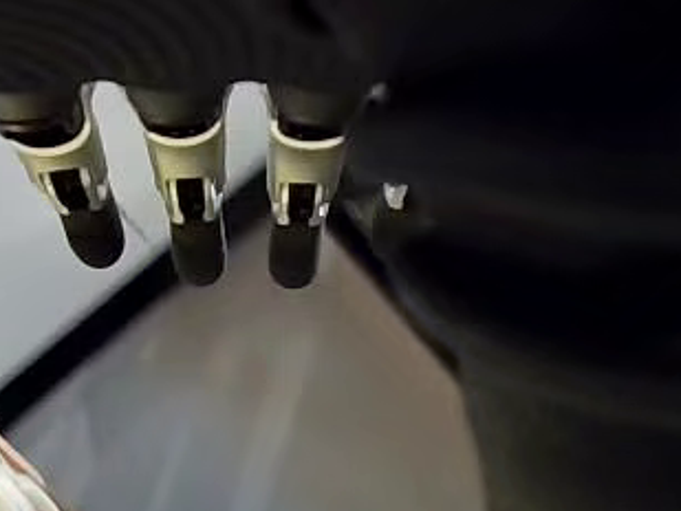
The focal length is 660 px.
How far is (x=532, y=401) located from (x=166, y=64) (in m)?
0.055

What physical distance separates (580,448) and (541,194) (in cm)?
3.2

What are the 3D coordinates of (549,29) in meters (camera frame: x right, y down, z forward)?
(0.015, -0.016, 0.057)

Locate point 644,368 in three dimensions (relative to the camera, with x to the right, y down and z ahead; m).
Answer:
(0.028, 0.011, 0.069)

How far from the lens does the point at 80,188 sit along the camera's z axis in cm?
15.7

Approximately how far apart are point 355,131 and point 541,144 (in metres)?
0.018

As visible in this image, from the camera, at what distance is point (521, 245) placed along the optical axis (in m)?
0.068

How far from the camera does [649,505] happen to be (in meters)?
0.080

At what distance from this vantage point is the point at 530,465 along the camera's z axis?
0.083 metres

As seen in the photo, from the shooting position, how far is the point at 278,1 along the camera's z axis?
67 mm

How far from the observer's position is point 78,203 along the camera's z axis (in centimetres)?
16.3

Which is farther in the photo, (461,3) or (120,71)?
(120,71)

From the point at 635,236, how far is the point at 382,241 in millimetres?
26

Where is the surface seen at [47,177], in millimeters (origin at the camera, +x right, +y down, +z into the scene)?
(-67, -19, 150)

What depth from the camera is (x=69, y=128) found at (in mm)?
138

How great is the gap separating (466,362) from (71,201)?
0.118 meters

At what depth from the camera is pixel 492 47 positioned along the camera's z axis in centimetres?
5.9

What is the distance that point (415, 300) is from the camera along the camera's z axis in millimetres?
76

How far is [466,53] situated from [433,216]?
1.6 centimetres
